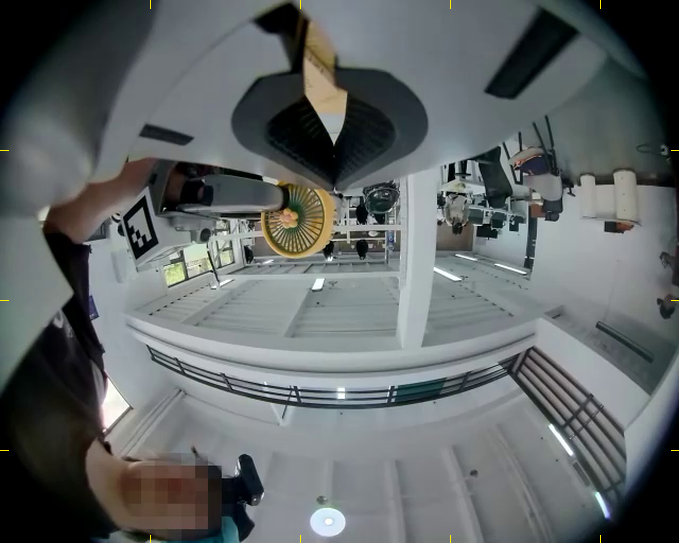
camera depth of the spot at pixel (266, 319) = 2.61 metres
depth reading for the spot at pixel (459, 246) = 5.46 metres
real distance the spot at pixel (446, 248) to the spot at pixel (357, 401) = 5.96 metres
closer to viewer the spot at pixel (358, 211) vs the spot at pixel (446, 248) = The spot at pixel (358, 211)
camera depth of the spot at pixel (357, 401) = 2.04 metres
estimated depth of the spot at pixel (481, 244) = 5.02 metres
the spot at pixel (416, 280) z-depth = 1.32 metres
